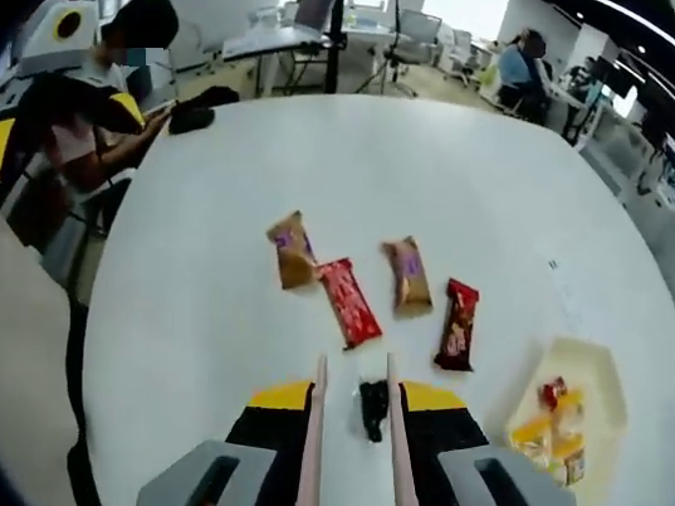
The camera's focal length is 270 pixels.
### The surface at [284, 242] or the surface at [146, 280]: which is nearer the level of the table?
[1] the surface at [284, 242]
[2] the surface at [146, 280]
[2]

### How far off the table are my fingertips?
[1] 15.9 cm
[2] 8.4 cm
[2]

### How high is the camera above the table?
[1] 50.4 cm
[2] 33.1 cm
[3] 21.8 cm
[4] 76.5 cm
[3]

